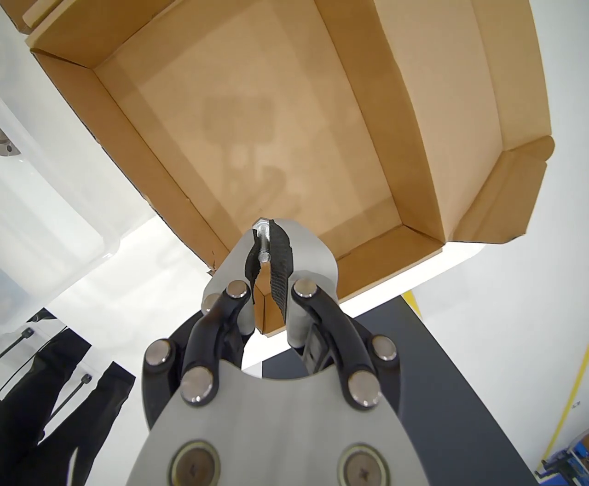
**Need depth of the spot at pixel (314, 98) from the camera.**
Approx. 21.4 cm

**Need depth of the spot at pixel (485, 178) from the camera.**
Approx. 24.7 cm

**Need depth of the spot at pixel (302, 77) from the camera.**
Approx. 20.6 cm

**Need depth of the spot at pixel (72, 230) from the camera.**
Approx. 25.6 cm

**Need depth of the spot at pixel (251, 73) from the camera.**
Approx. 20.2 cm

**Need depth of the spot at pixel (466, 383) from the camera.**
Approx. 61.1 cm

